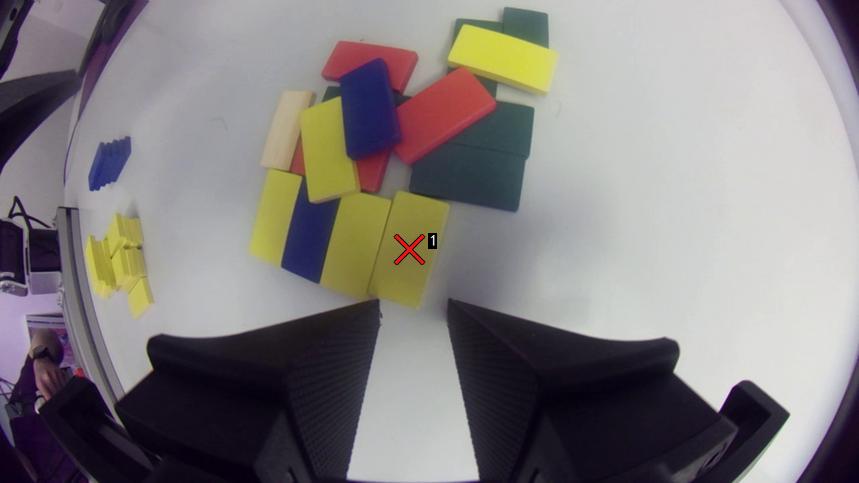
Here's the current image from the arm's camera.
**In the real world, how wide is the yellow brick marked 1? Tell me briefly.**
Just about 2.2 cm.

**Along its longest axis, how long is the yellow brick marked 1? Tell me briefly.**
4.1 cm.

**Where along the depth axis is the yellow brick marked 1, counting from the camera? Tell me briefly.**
About 11.5 cm from the camera.

